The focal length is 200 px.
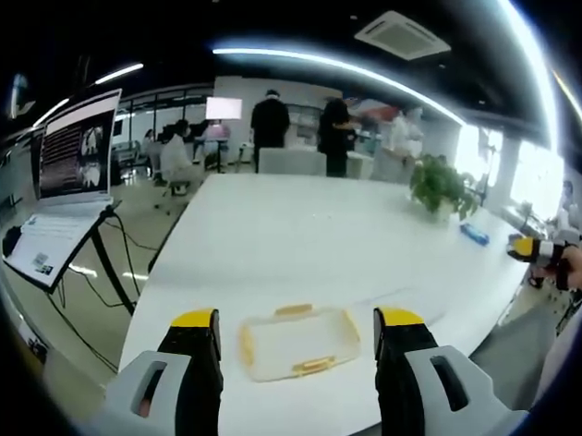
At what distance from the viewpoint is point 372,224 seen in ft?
2.182

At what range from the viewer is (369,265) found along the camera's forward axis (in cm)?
44.9

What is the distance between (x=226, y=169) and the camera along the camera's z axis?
3.487 meters

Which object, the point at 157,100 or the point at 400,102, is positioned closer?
the point at 157,100

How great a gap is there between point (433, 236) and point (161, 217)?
2.735 metres

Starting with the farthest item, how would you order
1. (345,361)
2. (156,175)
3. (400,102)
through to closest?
(400,102)
(156,175)
(345,361)

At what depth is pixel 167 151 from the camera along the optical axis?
5.416 feet

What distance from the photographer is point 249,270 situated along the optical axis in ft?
1.339

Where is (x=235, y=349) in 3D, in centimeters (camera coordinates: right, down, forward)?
(-8.5, 19.5, 23.6)

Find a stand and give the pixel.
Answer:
(65, 195)

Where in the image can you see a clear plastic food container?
[298,342]

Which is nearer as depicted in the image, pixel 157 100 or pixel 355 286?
pixel 355 286

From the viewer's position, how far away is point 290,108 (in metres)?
3.784

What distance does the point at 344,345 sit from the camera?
0.255m

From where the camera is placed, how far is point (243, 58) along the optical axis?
2835 mm

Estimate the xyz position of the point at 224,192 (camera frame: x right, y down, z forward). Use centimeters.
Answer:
(-29.9, -11.5, 85.1)

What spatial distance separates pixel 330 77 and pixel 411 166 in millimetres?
3445

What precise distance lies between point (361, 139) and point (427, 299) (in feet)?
13.218

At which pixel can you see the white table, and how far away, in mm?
(291, 236), 548 mm

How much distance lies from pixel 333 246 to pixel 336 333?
27.0 centimetres
